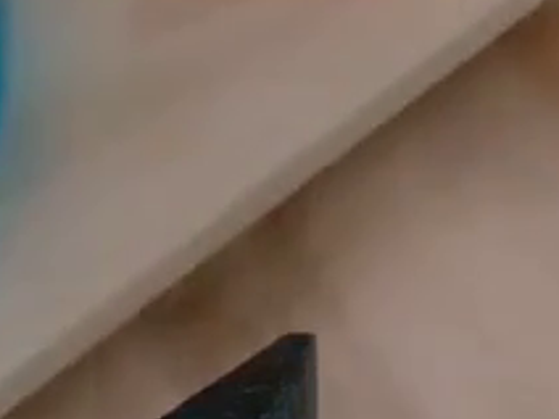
Point (127, 80) has a depth from the camera of twenty-three centimetres.
From the viewpoint of this photo, point (341, 307) is twenty-four centimetres away.
distance from point (143, 80) to point (539, 175) is roughly eleven centimetres
